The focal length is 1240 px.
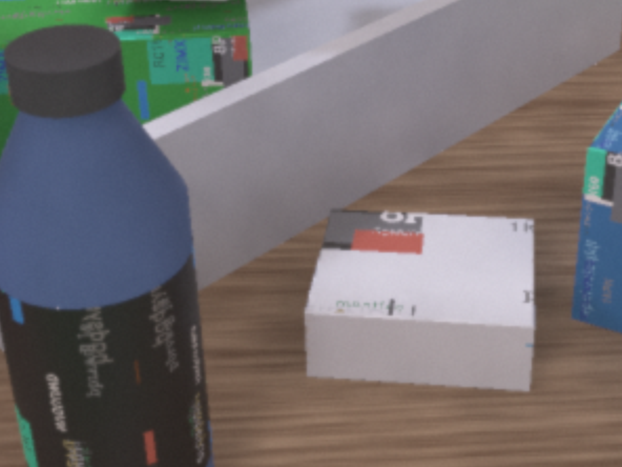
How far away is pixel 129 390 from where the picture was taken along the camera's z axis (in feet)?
1.165

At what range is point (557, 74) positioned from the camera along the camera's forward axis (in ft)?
2.101

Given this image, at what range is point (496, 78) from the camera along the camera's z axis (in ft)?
1.969

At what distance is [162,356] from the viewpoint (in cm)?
35.7

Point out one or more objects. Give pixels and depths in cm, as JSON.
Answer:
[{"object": "bottle", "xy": [97, 301], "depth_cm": 33.6}, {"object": "box", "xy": [423, 299], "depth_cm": 44.1}]

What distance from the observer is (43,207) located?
328 millimetres

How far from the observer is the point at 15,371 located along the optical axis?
36.2cm
